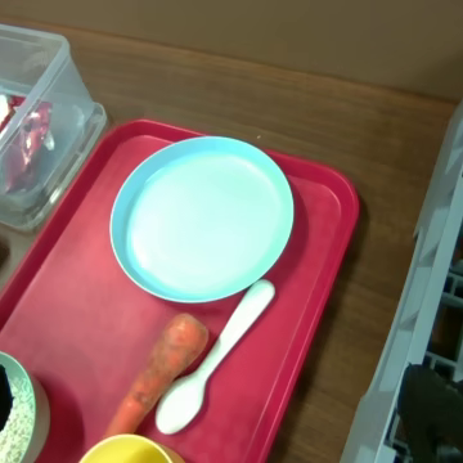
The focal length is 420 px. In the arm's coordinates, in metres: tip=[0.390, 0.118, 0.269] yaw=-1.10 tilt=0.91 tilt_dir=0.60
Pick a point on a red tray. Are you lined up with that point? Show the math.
Red tray: at (72, 320)
Spot straight below the gripper: (259, 427)
Offset right in the picture ≈ -0.178 m
Offset up in the picture ≈ 0.096 m
Picture right, in the arm's axes = (cos(yaw), sin(yaw)) = (cos(-1.10), sin(-1.10)) = (0.454, -0.891)
Picture up, in the arm's axes = (-sin(yaw), cos(yaw)) = (0.891, 0.454)
Move = offset right * picture right + offset up * picture up = -0.178 * (0.454, -0.891) + 0.096 * (0.891, 0.454) = (0.005, 0.202) m
New position = tip + move = (0.390, 0.118) + (0.005, 0.202) = (0.395, 0.320) m
Distance to move = sqrt(0.005^2 + 0.202^2) = 0.202 m
Lined up (within 0.02 m)? 0.202 >= 0.02, so no
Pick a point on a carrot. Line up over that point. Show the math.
Carrot: at (178, 347)
Spot straight below the gripper: (259, 427)
Offset right in the picture ≈ -0.061 m
Offset up in the picture ≈ 0.059 m
Picture right, in the arm's axes = (cos(yaw), sin(yaw)) = (cos(-1.10), sin(-1.10)) = (0.454, -0.891)
Picture up, in the arm's axes = (-sin(yaw), cos(yaw)) = (0.891, 0.454)
Move = offset right * picture right + offset up * picture up = -0.061 * (0.454, -0.891) + 0.059 * (0.891, 0.454) = (0.025, 0.081) m
New position = tip + move = (0.390, 0.118) + (0.025, 0.081) = (0.415, 0.199) m
Distance to move = sqrt(0.025^2 + 0.081^2) = 0.085 m
Lined up before the move (within 0.02 m)? 0.085 >= 0.02, so no
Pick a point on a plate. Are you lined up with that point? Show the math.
Plate: at (203, 203)
Spot straight below the gripper: (259, 427)
Offset right in the picture ≈ -0.045 m
Offset up in the picture ≈ 0.211 m
Picture right, in the arm's axes = (cos(yaw), sin(yaw)) = (cos(-1.10), sin(-1.10)) = (0.454, -0.891)
Picture up, in the arm's axes = (-sin(yaw), cos(yaw)) = (0.891, 0.454)
Move = offset right * picture right + offset up * picture up = -0.045 * (0.454, -0.891) + 0.211 * (0.891, 0.454) = (0.168, 0.136) m
New position = tip + move = (0.390, 0.118) + (0.168, 0.136) = (0.558, 0.254) m
Distance to move = sqrt(0.168^2 + 0.136^2) = 0.216 m
Lined up (within 0.02 m)? 0.216 >= 0.02, so no
